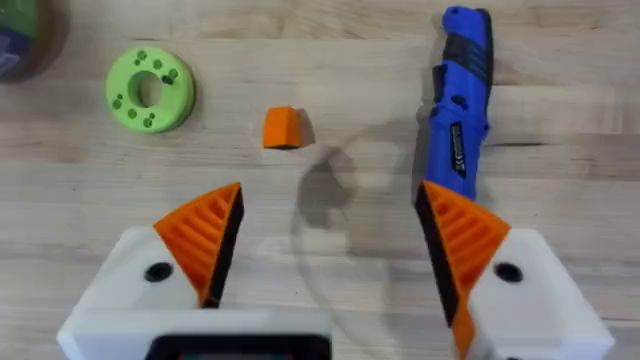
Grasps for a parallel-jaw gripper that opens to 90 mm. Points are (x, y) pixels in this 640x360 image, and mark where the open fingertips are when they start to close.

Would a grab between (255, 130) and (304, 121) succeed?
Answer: Yes

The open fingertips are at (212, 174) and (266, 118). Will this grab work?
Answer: No

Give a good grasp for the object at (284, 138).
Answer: [[255, 130], [304, 123]]

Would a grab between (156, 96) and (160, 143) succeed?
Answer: Yes

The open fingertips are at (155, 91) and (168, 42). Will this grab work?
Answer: Yes

